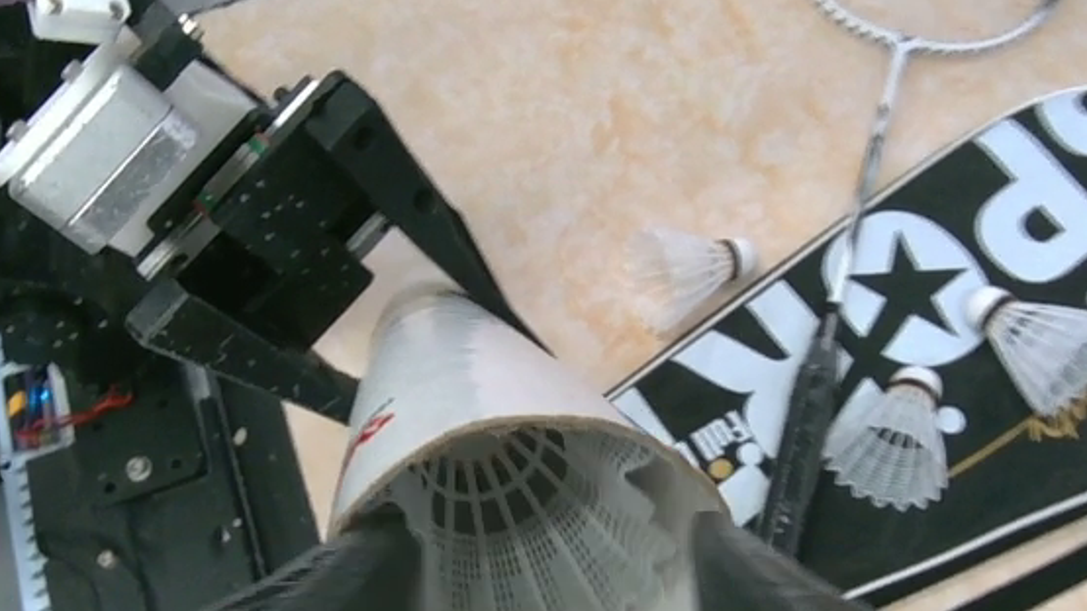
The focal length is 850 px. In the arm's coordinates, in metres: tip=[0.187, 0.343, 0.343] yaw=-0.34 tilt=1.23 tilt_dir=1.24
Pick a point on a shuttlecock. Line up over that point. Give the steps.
Shuttlecock: pixel (527, 529)
Spot straight below the gripper: (544, 562)
Gap right in the picture ≈ -0.004 m
Gap up in the picture ≈ 0.008 m
Picture right, in the arm's axes = (cos(yaw), sin(yaw)) = (cos(-0.34), sin(-0.34)) = (0.943, -0.333)
Picture up, in the arm's axes = (-sin(yaw), cos(yaw)) = (0.333, 0.943)
Move = gap right · picture right + gap up · picture up = -0.004 · (0.943, -0.333) + 0.008 · (0.333, 0.943) = (-0.001, 0.009) m
Target = tip + move = (0.187, 0.343) + (-0.001, 0.009) = (0.186, 0.352) m
Distance to move = √((-0.001)² + 0.009²) = 0.009 m
Lined up to begin with (within 0.02 m)? 0.009 < 0.02, so yes
